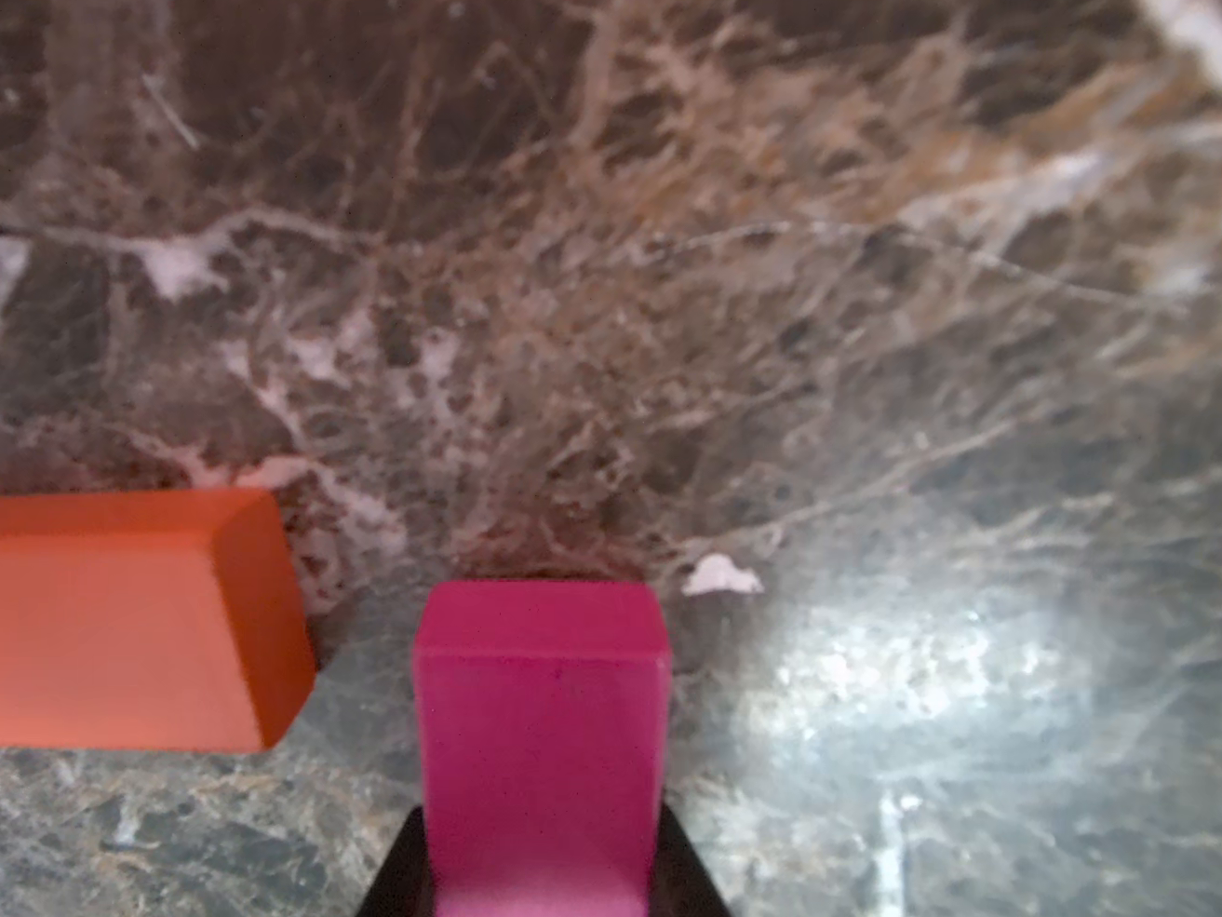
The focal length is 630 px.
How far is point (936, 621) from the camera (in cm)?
7.8
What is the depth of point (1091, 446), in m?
0.069
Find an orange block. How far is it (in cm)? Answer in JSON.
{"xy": [43, 622], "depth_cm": 7.7}
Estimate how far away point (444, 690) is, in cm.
7.0
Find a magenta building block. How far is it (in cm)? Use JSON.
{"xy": [539, 660], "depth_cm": 6.8}
